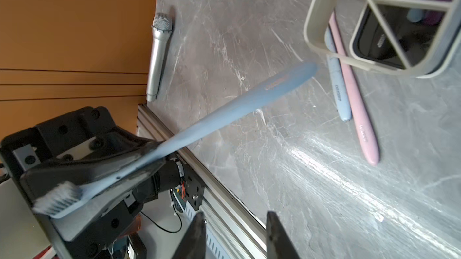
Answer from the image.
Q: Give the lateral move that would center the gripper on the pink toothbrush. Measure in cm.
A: right by 14.0
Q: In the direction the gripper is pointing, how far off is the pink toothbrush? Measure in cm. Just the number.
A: 13.0
